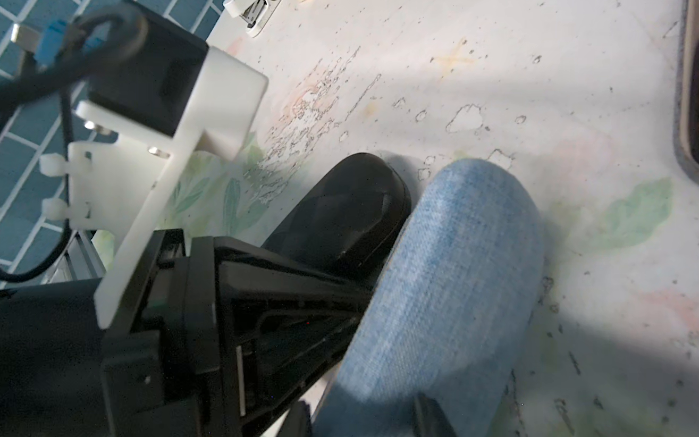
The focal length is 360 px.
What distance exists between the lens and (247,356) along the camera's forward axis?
0.430 feet

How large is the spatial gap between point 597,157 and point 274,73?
1.019ft

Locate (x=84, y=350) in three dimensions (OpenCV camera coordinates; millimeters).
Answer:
(-80, 37, 111)

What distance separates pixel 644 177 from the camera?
143 mm

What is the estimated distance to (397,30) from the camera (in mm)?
278

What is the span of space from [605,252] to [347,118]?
18.9 centimetres

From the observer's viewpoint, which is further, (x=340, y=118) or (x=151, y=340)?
(x=340, y=118)

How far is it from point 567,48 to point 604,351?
14.3cm

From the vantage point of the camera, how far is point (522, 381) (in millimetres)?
144

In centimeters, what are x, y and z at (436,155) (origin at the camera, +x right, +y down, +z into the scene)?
(5.3, -3.5, 21.1)

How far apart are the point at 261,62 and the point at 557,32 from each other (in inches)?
12.18

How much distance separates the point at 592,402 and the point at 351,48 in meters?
0.28

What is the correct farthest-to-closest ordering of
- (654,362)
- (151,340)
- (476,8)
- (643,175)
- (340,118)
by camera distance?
(340,118) > (476,8) > (643,175) > (654,362) > (151,340)

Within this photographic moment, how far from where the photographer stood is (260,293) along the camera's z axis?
127 mm

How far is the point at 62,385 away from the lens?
10.9cm

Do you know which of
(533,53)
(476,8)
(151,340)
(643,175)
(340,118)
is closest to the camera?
(151,340)

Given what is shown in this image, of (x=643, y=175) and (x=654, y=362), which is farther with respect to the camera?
(x=643, y=175)

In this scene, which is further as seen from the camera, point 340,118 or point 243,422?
point 340,118

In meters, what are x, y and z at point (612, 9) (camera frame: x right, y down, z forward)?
(0.136, -0.101, 0.178)

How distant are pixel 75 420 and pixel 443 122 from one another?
208 millimetres

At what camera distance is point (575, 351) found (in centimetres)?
13.7

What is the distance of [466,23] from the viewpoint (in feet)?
0.77

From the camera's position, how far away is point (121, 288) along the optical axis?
0.363 ft
